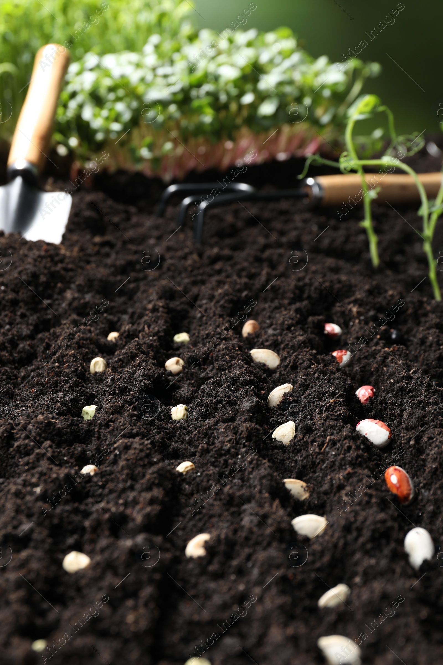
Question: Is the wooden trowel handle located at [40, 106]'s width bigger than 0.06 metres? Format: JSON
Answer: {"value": false}

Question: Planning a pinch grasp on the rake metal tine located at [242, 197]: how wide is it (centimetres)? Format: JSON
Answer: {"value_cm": 0.6}

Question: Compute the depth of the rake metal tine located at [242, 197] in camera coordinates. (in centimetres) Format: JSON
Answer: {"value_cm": 44.2}

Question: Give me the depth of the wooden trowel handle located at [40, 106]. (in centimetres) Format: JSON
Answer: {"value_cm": 45.4}

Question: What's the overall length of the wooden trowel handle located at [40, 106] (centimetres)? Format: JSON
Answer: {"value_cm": 9.2}

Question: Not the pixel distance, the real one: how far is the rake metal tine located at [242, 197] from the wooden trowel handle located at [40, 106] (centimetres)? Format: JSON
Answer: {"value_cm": 16.9}

